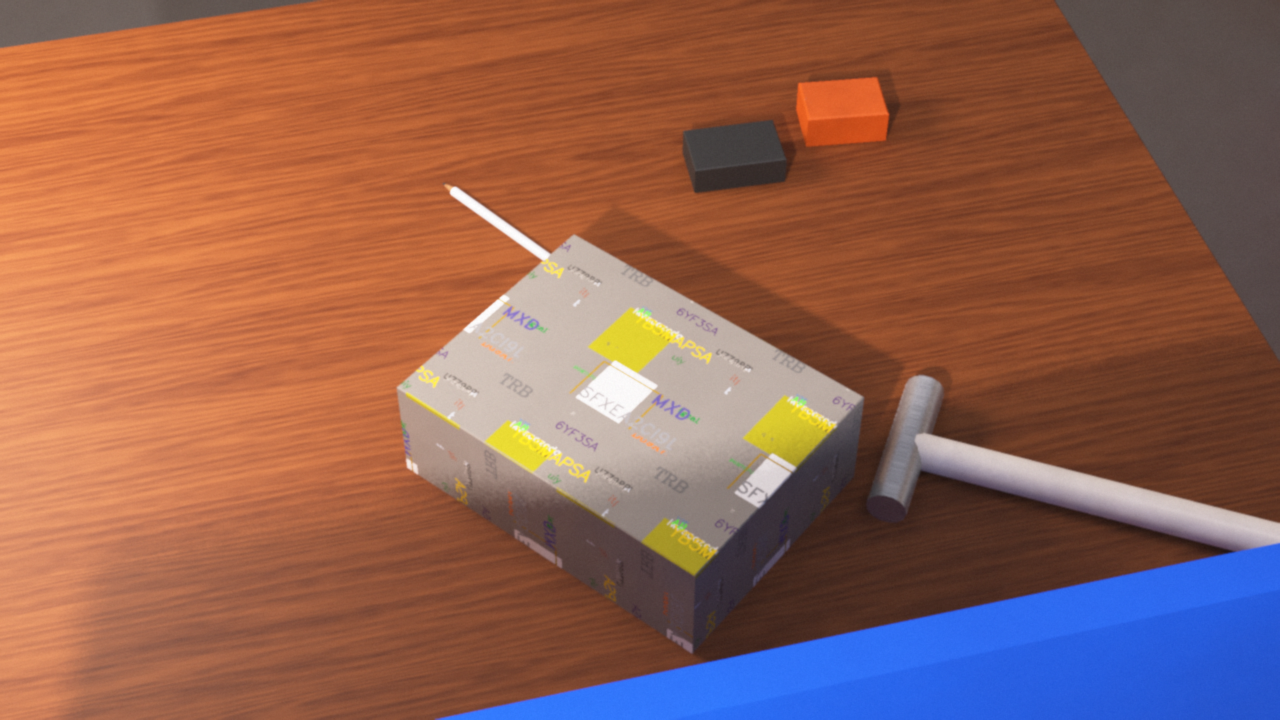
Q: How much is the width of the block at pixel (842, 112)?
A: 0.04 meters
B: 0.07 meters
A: B: 0.07 meters
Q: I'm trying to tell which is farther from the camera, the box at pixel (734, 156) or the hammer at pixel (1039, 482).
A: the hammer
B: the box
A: B: the box
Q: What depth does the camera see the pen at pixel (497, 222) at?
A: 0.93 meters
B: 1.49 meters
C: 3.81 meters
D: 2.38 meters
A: B: 1.49 meters
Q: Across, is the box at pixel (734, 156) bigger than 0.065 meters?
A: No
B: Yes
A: A: No
